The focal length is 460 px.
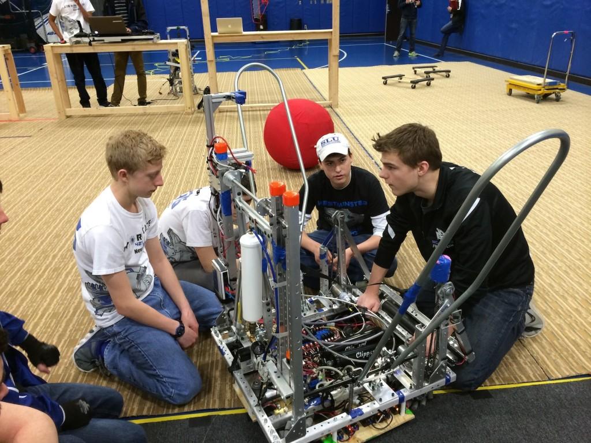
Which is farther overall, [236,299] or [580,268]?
[580,268]

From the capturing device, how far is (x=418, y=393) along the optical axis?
1.83m

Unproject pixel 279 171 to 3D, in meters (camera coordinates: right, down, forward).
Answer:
(-0.16, -0.50, 4.52)

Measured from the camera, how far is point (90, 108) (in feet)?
22.0

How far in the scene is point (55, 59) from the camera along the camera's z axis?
6309 mm

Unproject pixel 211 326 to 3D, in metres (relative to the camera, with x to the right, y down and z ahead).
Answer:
(-0.44, 0.54, 2.37)

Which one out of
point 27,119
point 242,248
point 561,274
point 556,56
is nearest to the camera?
point 242,248

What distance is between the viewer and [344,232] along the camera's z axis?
234 centimetres

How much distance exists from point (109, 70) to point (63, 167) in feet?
25.6

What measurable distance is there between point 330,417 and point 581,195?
324cm

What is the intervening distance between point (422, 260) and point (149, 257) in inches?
68.3

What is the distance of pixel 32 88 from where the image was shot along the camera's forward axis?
8969 millimetres

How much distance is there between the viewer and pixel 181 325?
6.88ft

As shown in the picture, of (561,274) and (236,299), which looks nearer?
(236,299)

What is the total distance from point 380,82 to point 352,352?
7563 mm

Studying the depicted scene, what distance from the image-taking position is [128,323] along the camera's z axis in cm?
201

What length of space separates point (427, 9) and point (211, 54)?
34.0 ft

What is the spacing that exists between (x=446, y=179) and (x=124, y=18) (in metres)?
8.98

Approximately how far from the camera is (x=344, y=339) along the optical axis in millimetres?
2098

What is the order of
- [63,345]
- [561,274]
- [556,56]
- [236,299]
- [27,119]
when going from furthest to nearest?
1. [556,56]
2. [27,119]
3. [561,274]
4. [63,345]
5. [236,299]

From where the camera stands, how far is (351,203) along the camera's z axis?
8.76 ft

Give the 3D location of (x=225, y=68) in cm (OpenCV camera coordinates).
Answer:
(-167, -367, 1093)

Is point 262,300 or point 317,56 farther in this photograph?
point 317,56
